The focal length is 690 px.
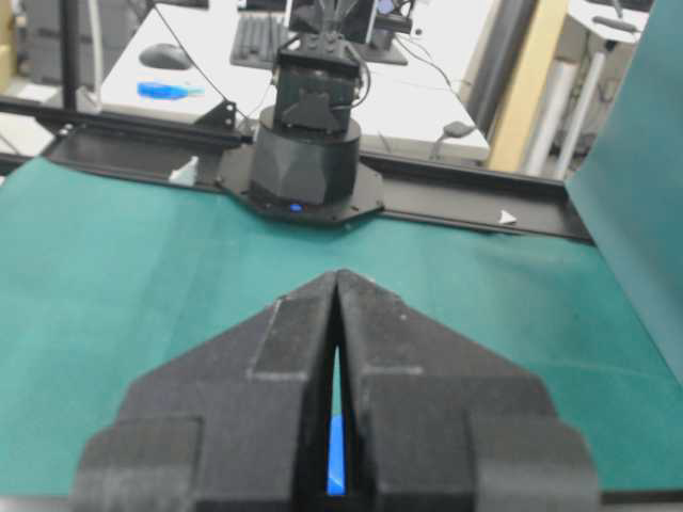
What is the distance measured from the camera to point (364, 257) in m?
0.74

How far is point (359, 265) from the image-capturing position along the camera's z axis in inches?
28.55

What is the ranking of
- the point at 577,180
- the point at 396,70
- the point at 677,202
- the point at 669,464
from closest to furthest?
the point at 669,464 → the point at 677,202 → the point at 577,180 → the point at 396,70

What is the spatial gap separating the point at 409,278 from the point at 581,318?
0.18 metres

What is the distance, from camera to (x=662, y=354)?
26.48 inches

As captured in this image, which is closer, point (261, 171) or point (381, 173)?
point (261, 171)

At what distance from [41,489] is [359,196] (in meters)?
0.49

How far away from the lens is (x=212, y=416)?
80 mm

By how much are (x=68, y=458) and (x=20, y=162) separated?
1.521ft

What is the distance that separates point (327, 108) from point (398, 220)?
0.19 metres

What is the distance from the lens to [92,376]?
524 mm

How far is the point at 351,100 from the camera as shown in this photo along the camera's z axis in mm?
681

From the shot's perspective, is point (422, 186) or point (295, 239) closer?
point (295, 239)

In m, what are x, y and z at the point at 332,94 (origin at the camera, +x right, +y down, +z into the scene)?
(-0.004, -0.167, 0.675)

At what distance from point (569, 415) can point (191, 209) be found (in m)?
0.45

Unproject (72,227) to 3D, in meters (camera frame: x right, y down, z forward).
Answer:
(-0.266, -0.039, 0.696)

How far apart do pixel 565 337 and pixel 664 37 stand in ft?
1.02

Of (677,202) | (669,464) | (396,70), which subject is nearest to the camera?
(669,464)

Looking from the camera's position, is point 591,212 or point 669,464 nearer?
point 669,464

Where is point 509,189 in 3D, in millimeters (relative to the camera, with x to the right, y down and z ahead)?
(238, -106, 957)

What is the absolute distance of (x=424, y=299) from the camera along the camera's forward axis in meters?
0.69

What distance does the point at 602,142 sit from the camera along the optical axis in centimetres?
82.0

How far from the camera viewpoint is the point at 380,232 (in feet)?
2.61
